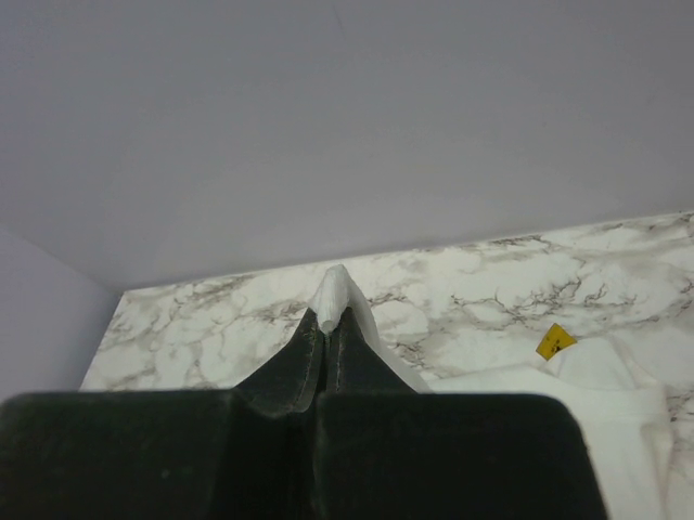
depth of the surface at (586,191) relative to the surface at (478,90), how much more Answer: 85 mm.
How much distance lies between the small yellow tag at (555,340) and the surface at (478,90), point to point? Answer: 275 mm.
What distance is there between the surface at (482,325) and the surface at (593,135)? Answer: 235 mm.
How far from the surface at (31,30) is the surface at (576,365)? Answer: 629 mm.
The surface at (156,303) vs the surface at (482,325): is the first one nearer the camera? Answer yes or no. Answer: No.
